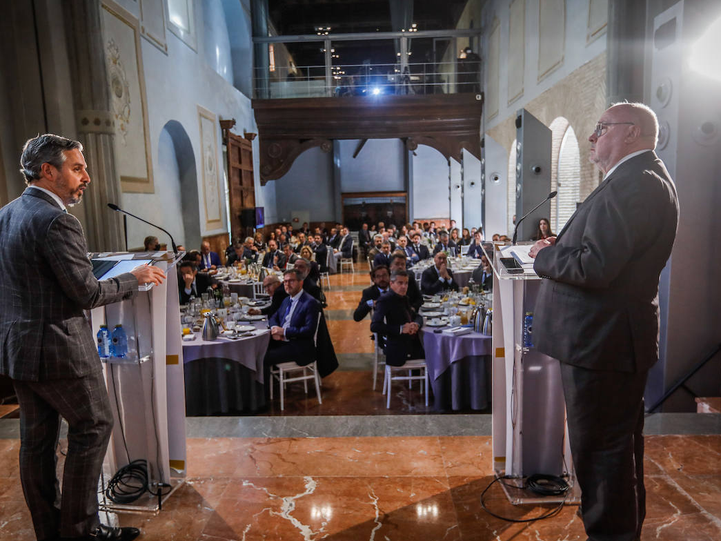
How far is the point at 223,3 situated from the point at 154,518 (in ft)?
45.2

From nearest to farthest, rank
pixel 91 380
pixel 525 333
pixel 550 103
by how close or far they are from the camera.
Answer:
pixel 91 380
pixel 525 333
pixel 550 103

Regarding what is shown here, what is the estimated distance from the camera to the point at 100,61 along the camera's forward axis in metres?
5.91

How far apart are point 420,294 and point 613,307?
3843mm

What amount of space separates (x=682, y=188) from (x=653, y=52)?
113 cm

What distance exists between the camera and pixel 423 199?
68.7 ft

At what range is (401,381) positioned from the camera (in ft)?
18.1

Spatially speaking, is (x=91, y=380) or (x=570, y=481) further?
(x=570, y=481)

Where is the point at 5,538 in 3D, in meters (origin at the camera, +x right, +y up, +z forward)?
(-1.57, -1.18, 2.28)

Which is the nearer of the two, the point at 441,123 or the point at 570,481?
the point at 570,481

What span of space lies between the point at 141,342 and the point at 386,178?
63.4 ft

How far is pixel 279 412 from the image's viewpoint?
4.74 meters

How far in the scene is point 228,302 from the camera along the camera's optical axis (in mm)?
5767

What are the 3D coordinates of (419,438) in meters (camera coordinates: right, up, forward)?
(0.36, -1.03, 3.18)

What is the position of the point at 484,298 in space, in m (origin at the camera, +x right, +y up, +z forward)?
(1.21, -0.27, 5.08)

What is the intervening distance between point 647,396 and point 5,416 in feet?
15.8

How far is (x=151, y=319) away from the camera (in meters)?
2.46

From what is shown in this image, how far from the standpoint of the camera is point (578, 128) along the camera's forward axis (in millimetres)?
7734

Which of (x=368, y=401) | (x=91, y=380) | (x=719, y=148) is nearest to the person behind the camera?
(x=91, y=380)

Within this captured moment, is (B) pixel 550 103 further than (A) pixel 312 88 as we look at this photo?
No

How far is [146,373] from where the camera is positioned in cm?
252

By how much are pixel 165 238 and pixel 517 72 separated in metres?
7.99

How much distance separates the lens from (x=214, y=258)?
9818 mm
